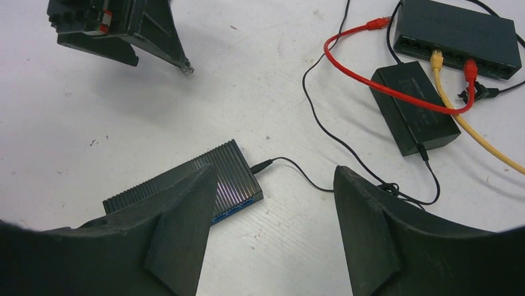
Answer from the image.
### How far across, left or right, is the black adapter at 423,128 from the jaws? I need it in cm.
16 centimetres to the right

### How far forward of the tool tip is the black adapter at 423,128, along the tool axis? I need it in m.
0.12 metres

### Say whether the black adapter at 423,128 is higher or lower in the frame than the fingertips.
higher

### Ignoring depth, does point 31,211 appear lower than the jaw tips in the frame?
yes

